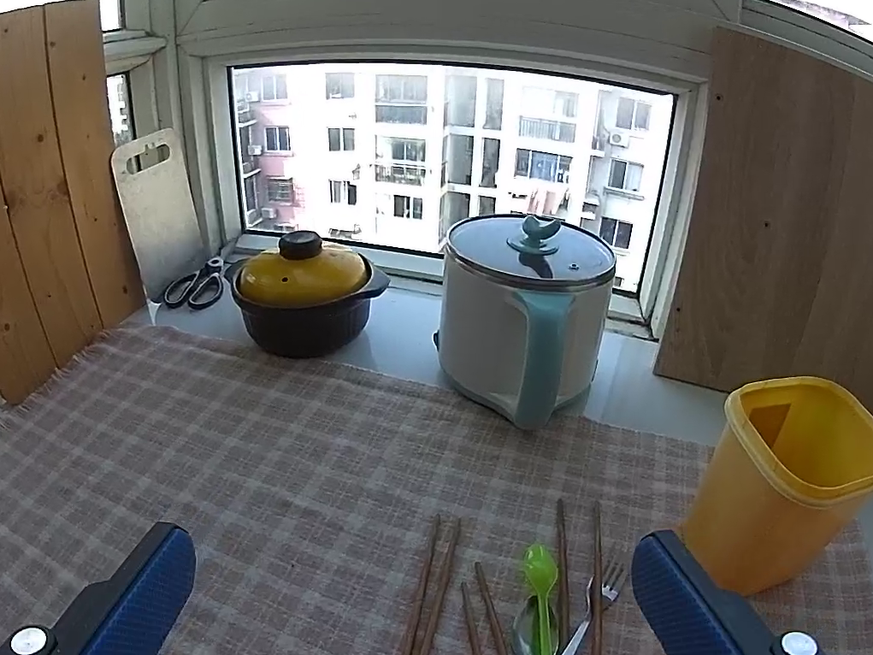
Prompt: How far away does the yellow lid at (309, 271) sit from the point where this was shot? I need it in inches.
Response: 22.0in

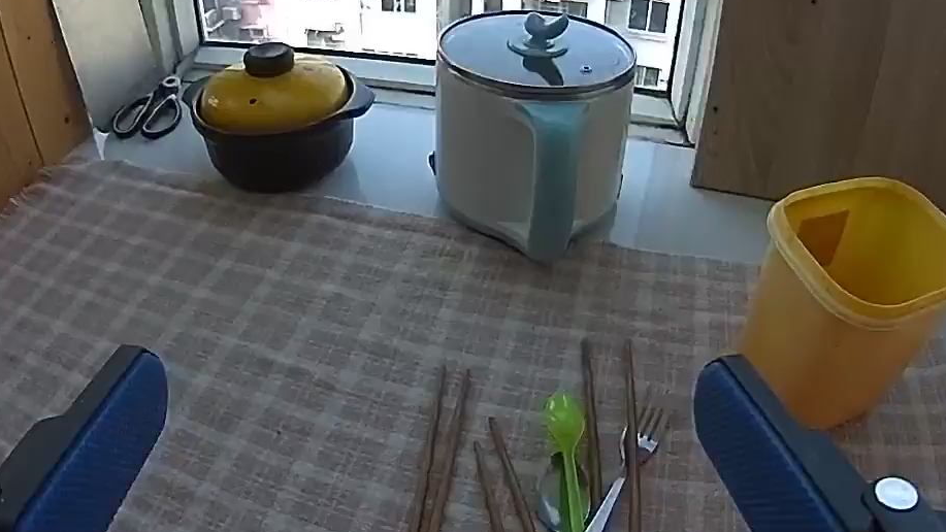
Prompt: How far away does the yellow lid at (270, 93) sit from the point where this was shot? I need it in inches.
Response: 22.6in

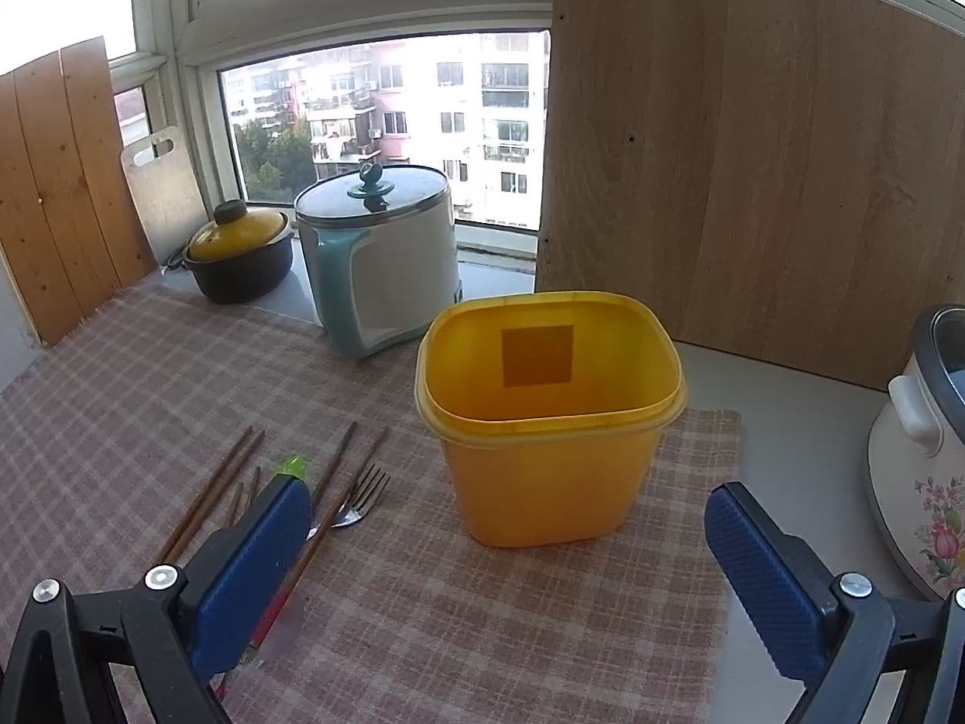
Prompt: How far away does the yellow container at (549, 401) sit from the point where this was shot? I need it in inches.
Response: 14.0in

